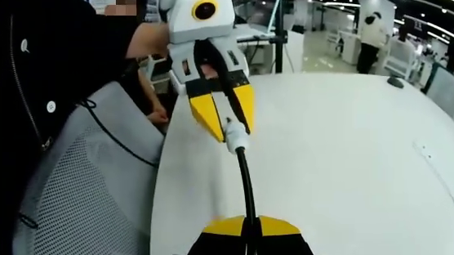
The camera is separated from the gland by 15 centimetres.
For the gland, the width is 2 centimetres.
